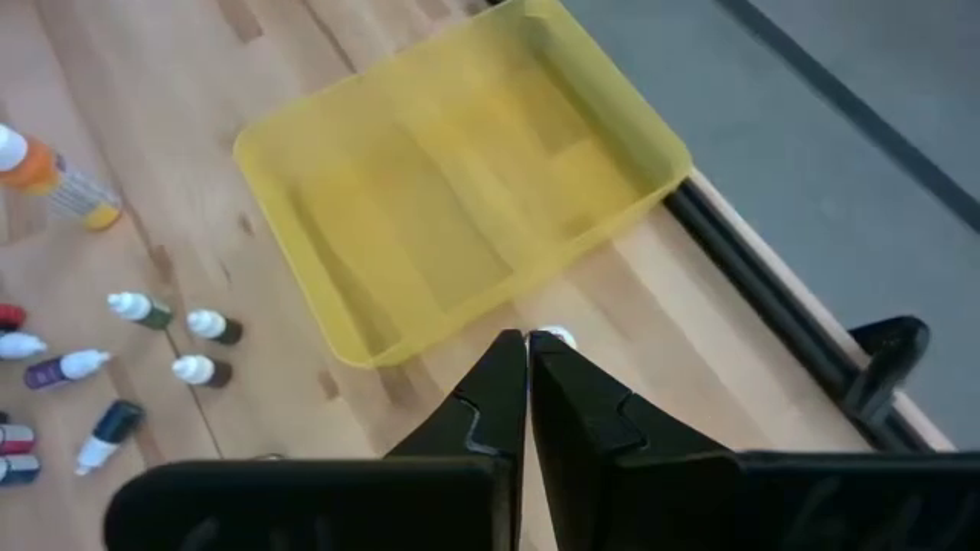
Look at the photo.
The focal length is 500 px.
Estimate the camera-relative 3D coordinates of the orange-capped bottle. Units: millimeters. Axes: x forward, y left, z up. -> [318, 290, 66]
